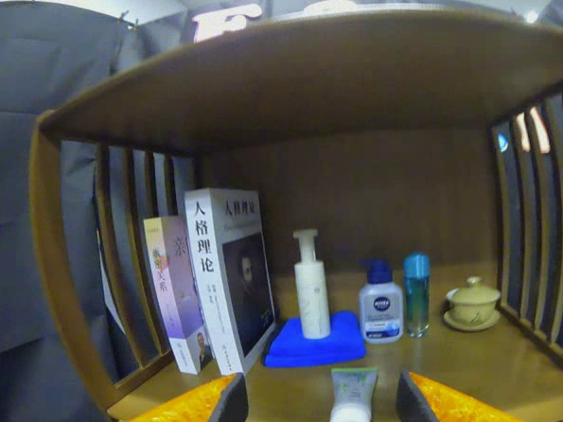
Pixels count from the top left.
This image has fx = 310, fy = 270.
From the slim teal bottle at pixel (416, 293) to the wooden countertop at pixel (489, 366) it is 16 cm.
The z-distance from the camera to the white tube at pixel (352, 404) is 21 cm.
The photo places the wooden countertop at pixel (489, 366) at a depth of 26 cm.
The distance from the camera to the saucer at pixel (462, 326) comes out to 36 cm.
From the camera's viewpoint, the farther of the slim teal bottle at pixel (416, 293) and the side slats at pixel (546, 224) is the slim teal bottle.
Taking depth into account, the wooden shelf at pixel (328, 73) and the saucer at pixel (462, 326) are 42 cm apart.
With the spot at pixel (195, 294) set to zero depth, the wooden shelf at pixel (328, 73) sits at -13 cm.
